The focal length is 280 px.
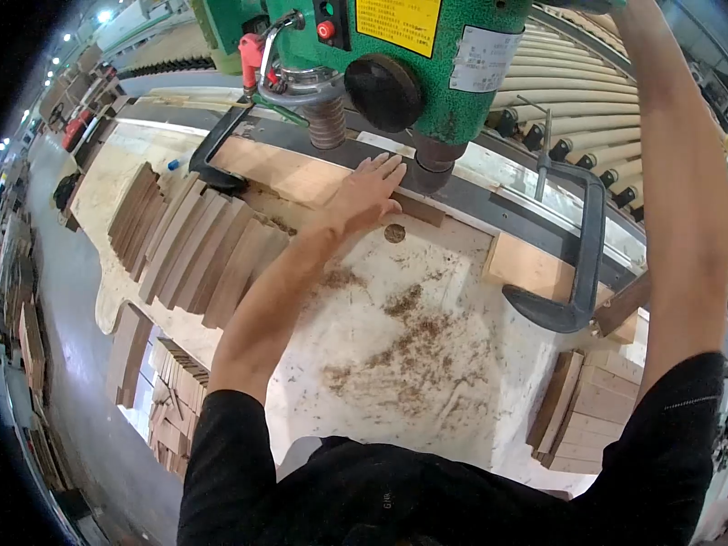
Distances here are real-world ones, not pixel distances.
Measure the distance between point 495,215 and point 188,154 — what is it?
702mm

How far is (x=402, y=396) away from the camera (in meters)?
0.397

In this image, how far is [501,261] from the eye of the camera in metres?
0.398

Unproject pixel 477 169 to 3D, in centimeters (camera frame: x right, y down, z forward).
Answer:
(22.2, -21.1, 50.4)

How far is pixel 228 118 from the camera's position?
0.514 meters

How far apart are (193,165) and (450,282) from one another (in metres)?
0.567

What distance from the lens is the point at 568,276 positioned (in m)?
0.386

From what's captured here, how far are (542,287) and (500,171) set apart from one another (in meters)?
0.267

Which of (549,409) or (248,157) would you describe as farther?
(248,157)

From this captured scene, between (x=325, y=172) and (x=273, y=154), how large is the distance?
0.129 m

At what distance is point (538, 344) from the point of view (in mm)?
398

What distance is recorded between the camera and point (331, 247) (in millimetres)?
362

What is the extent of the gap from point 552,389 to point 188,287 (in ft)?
1.935

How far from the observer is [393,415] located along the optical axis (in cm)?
39.3

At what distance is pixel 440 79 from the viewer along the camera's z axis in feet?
0.572

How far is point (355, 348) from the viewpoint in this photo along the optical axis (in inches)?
16.64

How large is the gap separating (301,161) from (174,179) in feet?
1.152

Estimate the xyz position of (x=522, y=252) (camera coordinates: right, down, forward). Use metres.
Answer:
(0.254, -0.034, 0.399)

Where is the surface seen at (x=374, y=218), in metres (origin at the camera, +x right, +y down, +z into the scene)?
(0.014, -0.079, 0.396)
